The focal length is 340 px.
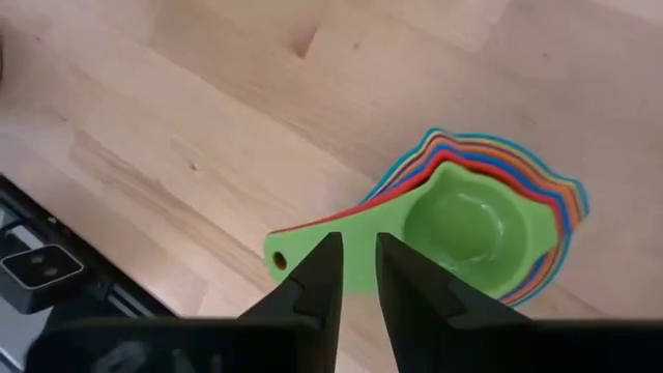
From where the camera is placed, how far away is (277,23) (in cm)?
23.0

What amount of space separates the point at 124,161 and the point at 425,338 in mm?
296

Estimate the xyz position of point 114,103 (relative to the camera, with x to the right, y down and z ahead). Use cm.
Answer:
(-18.3, -6.9, 28.0)

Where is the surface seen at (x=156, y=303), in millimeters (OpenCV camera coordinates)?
(-152, 102, 289)

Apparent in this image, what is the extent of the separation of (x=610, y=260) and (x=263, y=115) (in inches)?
9.04

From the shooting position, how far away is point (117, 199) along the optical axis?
0.290 metres

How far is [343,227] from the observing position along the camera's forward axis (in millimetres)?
155

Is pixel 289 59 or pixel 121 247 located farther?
pixel 121 247

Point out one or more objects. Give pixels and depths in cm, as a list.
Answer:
- nested cups (466, 228): 14.6 cm

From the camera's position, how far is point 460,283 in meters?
0.070

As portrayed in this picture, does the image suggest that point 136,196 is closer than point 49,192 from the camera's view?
Yes

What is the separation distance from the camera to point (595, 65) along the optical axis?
7.00 inches

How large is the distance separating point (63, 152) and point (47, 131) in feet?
0.091

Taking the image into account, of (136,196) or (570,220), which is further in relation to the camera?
(136,196)

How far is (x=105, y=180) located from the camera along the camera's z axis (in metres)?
0.292

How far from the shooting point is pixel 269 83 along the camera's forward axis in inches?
9.30

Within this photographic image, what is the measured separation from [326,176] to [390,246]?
0.142 metres

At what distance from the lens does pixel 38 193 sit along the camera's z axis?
1.050 ft
